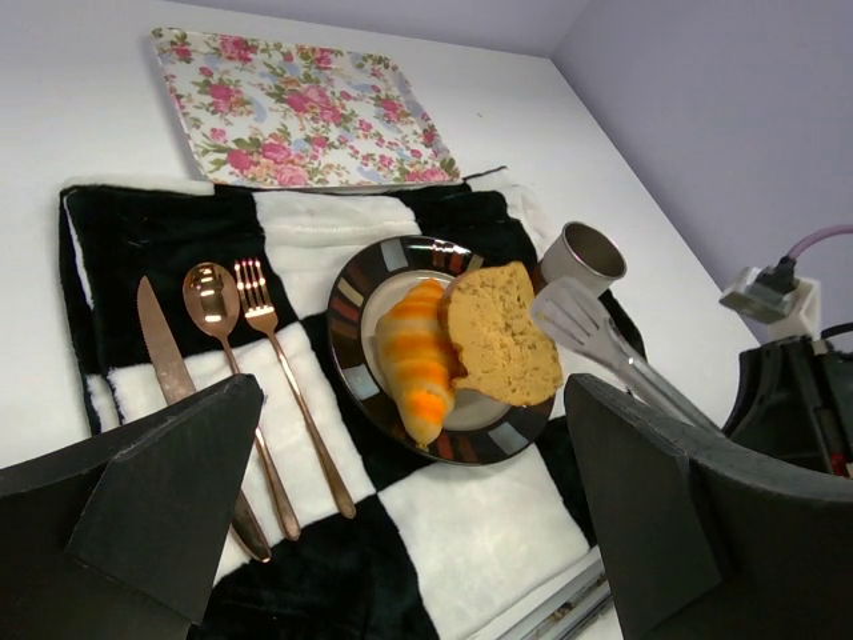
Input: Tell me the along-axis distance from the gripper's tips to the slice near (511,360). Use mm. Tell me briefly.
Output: Something like 152 mm.
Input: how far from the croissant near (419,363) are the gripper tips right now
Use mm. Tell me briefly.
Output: 249 mm, roughly.
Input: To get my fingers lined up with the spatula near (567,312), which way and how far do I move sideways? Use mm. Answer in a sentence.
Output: I'd say 110 mm right.
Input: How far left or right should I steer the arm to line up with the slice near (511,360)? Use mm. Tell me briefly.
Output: 69 mm right.
